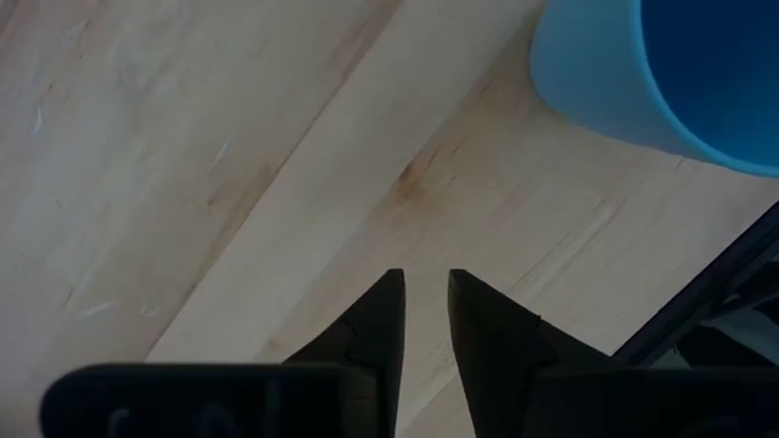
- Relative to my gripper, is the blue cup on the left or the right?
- Right.
